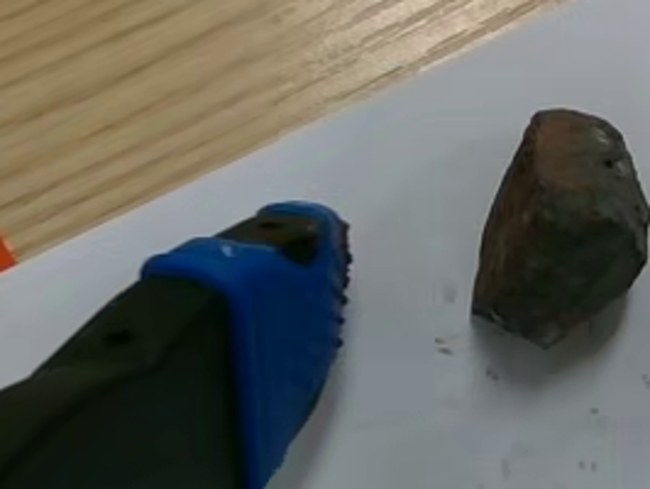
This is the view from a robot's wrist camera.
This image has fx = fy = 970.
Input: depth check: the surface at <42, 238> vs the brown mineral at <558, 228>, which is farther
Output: the surface at <42, 238>
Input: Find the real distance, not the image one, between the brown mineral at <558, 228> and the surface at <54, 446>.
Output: 5.6 cm
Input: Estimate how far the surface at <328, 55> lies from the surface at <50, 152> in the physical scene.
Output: 3.9 cm
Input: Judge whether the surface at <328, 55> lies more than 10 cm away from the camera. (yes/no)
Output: yes
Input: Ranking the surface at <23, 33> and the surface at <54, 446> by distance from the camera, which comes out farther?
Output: the surface at <23, 33>
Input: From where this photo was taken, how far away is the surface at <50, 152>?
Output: 13.2 cm
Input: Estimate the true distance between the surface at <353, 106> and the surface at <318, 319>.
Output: 2.9 cm
